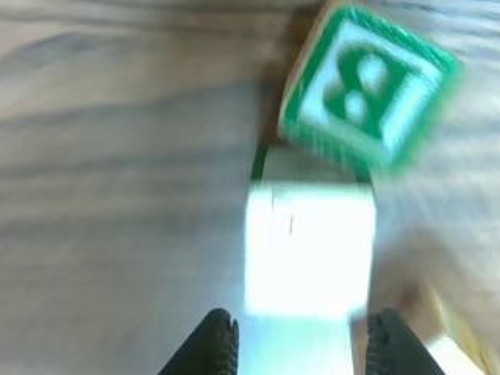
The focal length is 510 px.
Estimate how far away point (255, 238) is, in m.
0.12
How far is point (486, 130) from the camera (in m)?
0.14
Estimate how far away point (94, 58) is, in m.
0.14
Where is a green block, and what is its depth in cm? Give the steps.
Pixel: (374, 78)
Edges: (331, 158), (400, 27)
Size in pixels = sqrt((400 - 331)^2 + (158 - 27)^2) = 148 px
Physical size ≈ 3.1 cm
Distance = focal length * physical size / size in pixels = 510 * 3.1 / 148 = 10.7 cm
